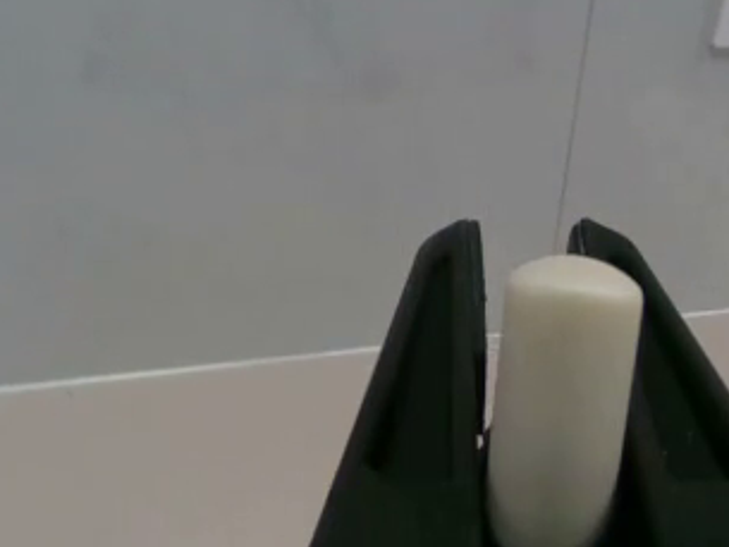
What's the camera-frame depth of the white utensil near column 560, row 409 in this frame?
7.3 cm.

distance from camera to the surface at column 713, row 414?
7.9 cm.

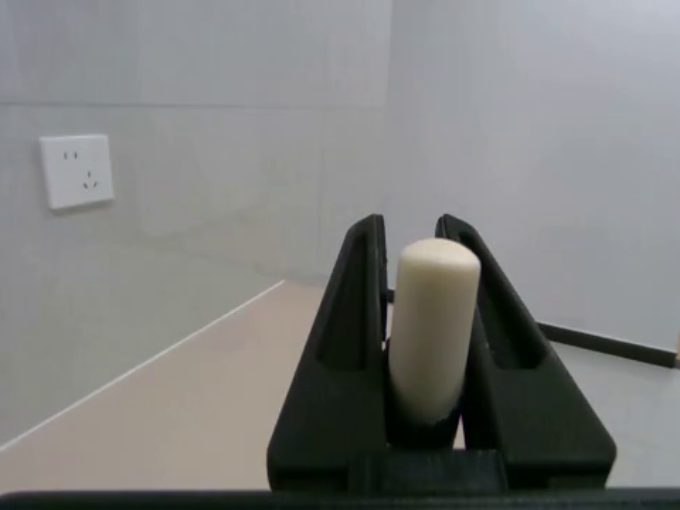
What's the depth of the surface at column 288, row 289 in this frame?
103.3 cm.

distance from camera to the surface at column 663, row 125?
134.3 cm.

